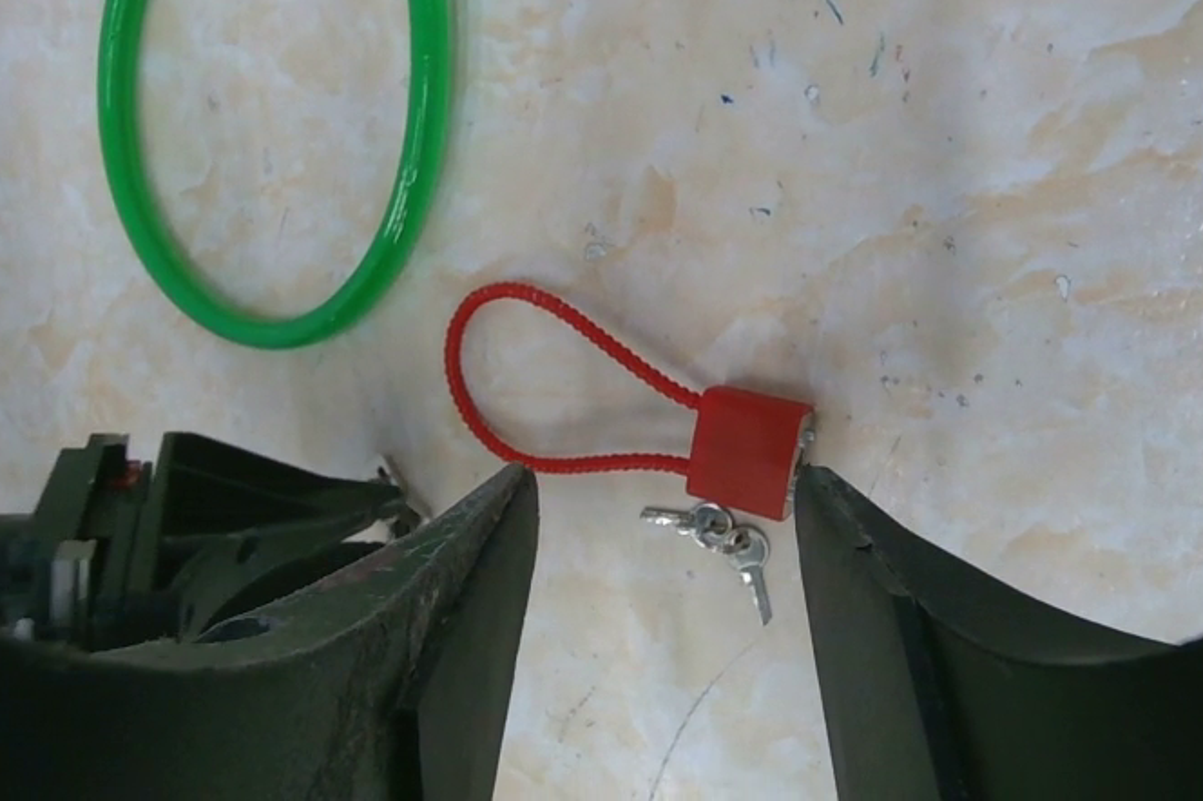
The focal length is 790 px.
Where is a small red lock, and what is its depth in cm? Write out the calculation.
Position in the image: (750, 424)
Endpoints: (732, 505), (760, 393)
Size in pixels = √((760 - 732)² + (505 - 393)²) = 115 px
True size ≈ 3.3 cm
Distance from the camera = focal length · true size / size in pixels = 790 · 3.3 / 115 = 22.7 cm
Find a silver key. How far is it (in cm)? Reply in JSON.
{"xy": [745, 548], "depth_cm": 24.8}
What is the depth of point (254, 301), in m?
0.326
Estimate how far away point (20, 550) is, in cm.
19.5
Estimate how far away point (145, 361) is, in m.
0.364
